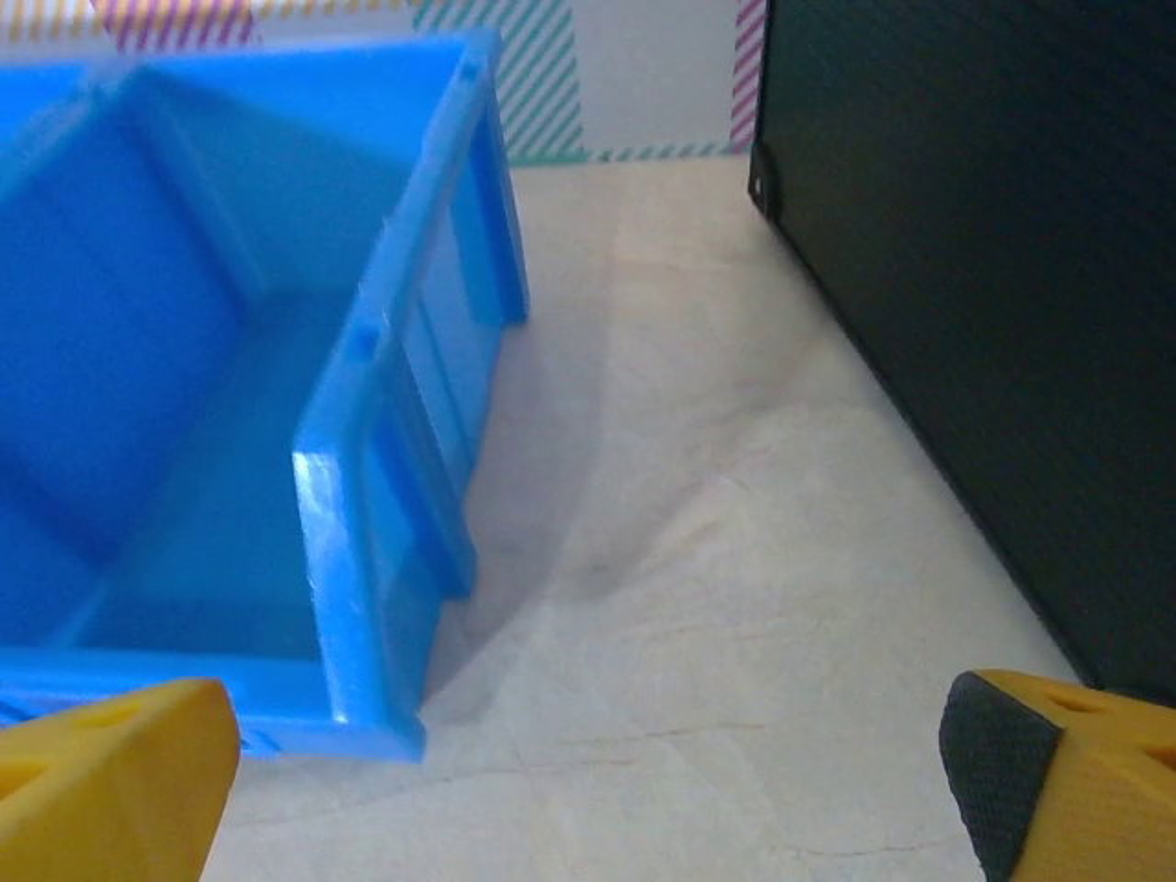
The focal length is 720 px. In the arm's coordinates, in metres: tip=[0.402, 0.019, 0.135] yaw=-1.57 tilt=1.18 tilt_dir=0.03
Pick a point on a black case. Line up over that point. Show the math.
Black case: pixel (974, 276)
Where the gripper would land: below the image
Gap right in the image ≈ 0.107 m
Gap up in the image ≈ 0.133 m
Image right, in the arm's axes = (cos(yaw), sin(yaw)) = (cos(-1.57), sin(-1.57)) = (0.001, -1.000)
Image up, in the arm's axes = (-sin(yaw), cos(yaw)) = (1.000, 0.001)
Move = gap right × image right + gap up × image up = 0.107 × (0.001, -1.000) + 0.133 × (1.000, 0.001) = (0.133, -0.107) m
Goal = tip + move = (0.402, 0.019) + (0.133, -0.107) = (0.535, -0.088) m
Length of the move = √(0.133² + (-0.107)²) = 0.171 m
Already lined up (within 0.02 m)? 0.171 ≥ 0.02, so no
